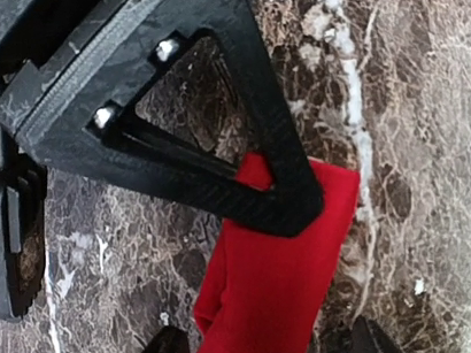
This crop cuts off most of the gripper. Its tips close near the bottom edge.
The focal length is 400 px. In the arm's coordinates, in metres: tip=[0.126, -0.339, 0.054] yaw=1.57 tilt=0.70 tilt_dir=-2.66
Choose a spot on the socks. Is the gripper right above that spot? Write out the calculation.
Socks: pixel (264, 315)
Spot straight below the gripper: (296, 315)
Gap right in the image ≈ -0.010 m
Gap up in the image ≈ 0.000 m
Image right, in the arm's axes = (cos(yaw), sin(yaw)) = (cos(1.57), sin(1.57)) = (0.001, 1.000)
Image up, in the arm's axes = (-sin(yaw), cos(yaw)) = (-1.000, 0.001)
Move = gap right × image right + gap up × image up = -0.010 × (0.001, 1.000) + 0.000 × (-1.000, 0.001) = (0.000, -0.010) m
Goal = tip + move = (0.126, -0.339) + (0.000, -0.010) = (0.126, -0.349) m
Distance to move = √(0.000² + (-0.010)²) = 0.010 m
Lined up (within 0.02 m)? 0.010 < 0.02, so yes
